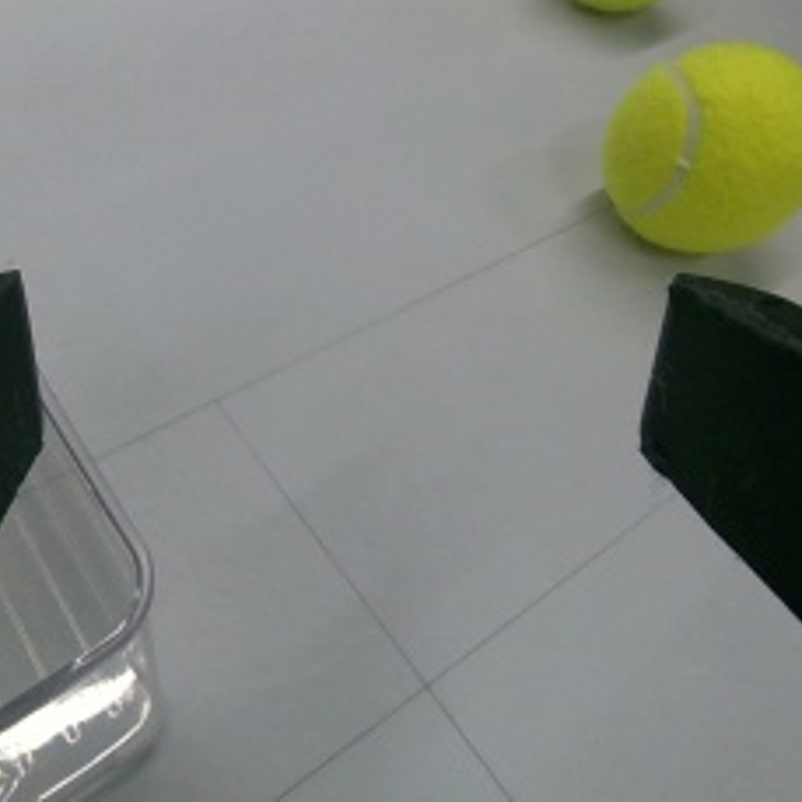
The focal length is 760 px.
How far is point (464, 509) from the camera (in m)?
0.20
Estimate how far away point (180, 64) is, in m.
0.31
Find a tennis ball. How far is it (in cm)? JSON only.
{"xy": [719, 127], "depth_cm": 22.3}
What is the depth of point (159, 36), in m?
0.32
